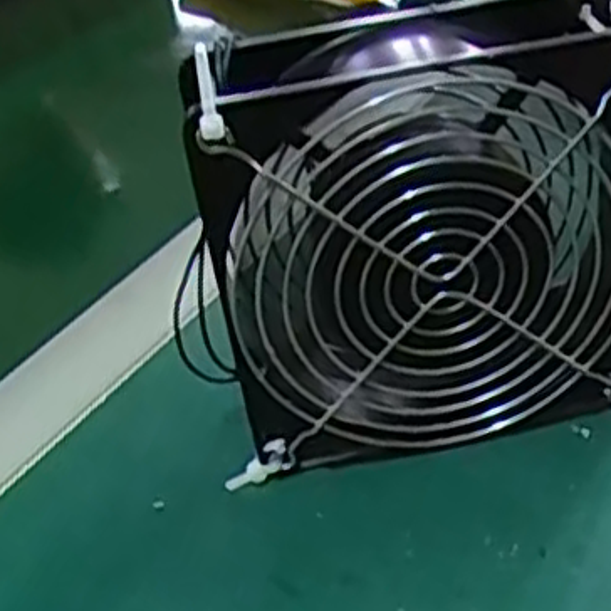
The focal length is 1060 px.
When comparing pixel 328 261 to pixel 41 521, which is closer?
pixel 328 261

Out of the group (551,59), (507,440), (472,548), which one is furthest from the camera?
(507,440)

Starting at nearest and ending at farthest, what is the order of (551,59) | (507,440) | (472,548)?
(551,59) → (472,548) → (507,440)

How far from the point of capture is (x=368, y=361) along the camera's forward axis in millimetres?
300

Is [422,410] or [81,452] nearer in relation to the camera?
[422,410]

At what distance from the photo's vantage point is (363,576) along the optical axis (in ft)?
0.947

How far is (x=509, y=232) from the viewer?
28.3 cm

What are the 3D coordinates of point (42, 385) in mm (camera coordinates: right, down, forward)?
(-93, 28, 383)

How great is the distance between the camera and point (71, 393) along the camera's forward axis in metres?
0.370

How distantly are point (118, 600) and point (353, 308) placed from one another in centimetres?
10.3

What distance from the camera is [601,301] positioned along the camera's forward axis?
0.985 feet

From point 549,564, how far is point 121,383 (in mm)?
164

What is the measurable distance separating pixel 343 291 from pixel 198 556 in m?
0.087

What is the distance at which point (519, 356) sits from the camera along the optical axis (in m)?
0.304

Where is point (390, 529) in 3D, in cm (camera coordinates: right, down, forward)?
(2.4, 6.4, 30.0)

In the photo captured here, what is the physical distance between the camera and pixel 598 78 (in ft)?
0.863

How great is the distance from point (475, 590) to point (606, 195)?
111mm

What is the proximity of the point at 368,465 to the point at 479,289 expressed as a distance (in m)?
0.067

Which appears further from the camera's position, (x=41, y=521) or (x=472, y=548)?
(x=41, y=521)

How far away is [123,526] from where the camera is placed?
0.317 metres

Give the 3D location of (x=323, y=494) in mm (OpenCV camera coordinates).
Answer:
(5, 56, 315)

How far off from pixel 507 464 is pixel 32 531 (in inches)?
5.63

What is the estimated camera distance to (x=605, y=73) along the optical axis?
0.860 ft
